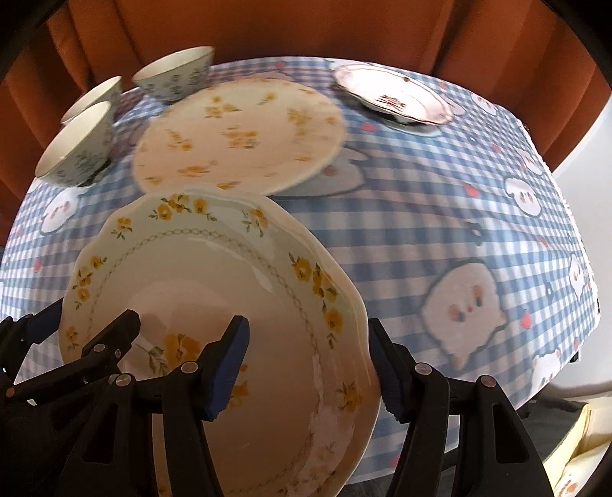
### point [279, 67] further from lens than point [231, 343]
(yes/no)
yes

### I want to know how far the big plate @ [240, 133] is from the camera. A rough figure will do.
8 inches

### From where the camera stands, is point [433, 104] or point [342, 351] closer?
point [342, 351]

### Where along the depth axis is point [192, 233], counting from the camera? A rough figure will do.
5 inches

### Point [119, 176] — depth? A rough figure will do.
8 inches

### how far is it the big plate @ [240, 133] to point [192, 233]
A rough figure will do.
6 inches

